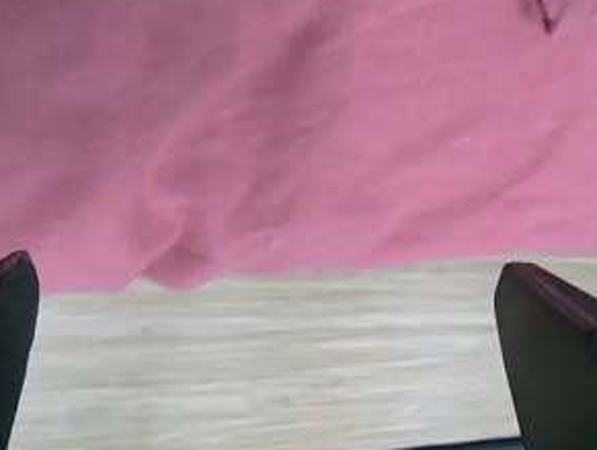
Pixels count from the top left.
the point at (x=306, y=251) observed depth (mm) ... 251
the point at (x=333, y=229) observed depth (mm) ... 249
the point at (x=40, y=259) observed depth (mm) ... 219
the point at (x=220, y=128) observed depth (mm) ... 215
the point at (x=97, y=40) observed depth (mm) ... 189
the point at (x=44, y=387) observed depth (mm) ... 249
